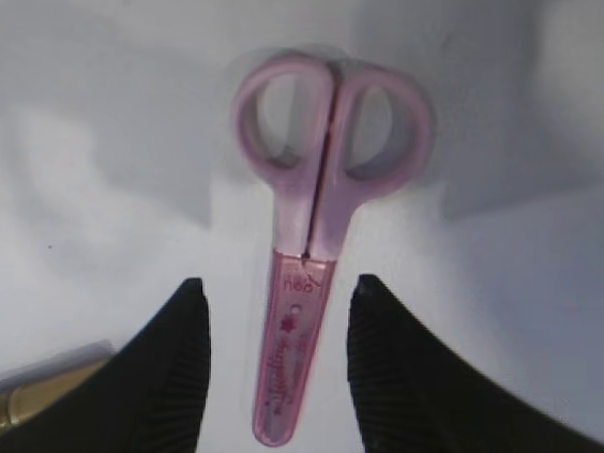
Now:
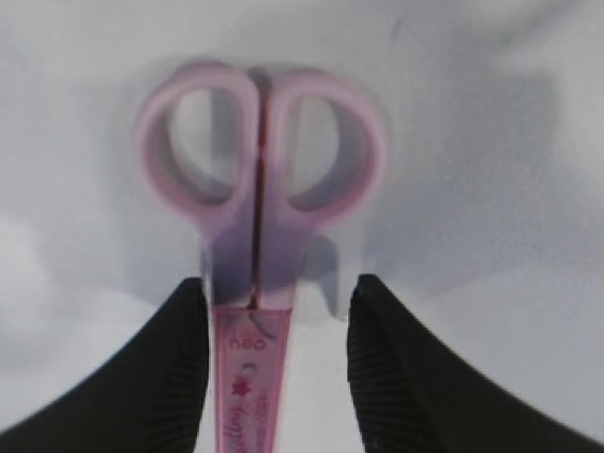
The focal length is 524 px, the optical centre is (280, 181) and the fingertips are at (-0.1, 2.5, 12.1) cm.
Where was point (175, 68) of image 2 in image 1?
[268, 56]
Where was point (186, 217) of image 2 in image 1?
[264, 178]
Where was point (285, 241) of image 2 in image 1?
[338, 205]
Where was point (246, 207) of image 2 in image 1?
[312, 173]
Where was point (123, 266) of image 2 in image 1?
[207, 206]
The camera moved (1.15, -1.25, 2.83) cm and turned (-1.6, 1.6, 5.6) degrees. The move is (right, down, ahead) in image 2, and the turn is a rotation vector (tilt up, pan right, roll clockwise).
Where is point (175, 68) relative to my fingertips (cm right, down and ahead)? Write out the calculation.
Match in image 1: (268, 56)
Lens distortion: small
Without the rotation = (268, 56) rotated by (1.6, -1.6, -5.6) degrees = (240, 43)
Shift in x = 240 - 175 = 65 px
Pixels from centre = 240 - 280 = -40 px
Depth = (focal length * move right - pixels from centre * move ahead) / shift = (524 * 1.15 - (-40) * 2.83) / 65 = (602.6 - (-113.2)) / 65 = 715.8 / 65 = 11.0 cm
Right of the camera = (x - centre x) * depth / focal length = (175 - 280) * 11.0 / 524 = -2.2 cm
Down from the camera = (y - centre y) * depth / focal length = (68 - 181) * 11.0 / 524 = -2.4 cm
From the fingertips = (right, down, depth) - fingertips = (-2.2, -2.4, 11.0) - (-0.1, 2.5, 12.1) = (-2.1, -4.9, -1.1) cm
If I closed now, would that point be between the fingertips? no
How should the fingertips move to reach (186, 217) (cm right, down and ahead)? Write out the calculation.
Match in image 1: (264, 178)
Lens distortion: small
Without the rotation = (264, 178) rotated by (1.6, -1.6, -5.6) degrees = (248, 166)
Shift in x = 248 - 186 = 62 px
Pixels from centre = 248 - 280 = -32 px
Depth = (focal length * move right - pixels from centre * move ahead) / shift = (524 * 1.15 - (-32) * 2.83) / 62 = (602.6 - (-90.56)) / 62 = 693.16 / 62 = 11.2 cm
Right of the camera = (x - centre x) * depth / focal length = (186 - 280) * 11.2 / 524 = -2.0 cm
Down from the camera = (y - centre y) * depth / focal length = (217 - 181) * 11.2 / 524 = 0.8 cm
From the fingertips = (right, down, depth) - fingertips = (-2.0, 0.8, 11.2) - (-0.1, 2.5, 12.1) = (-1.9, -1.7, -0.9) cm
If I closed now, would that point be between the fingertips? no
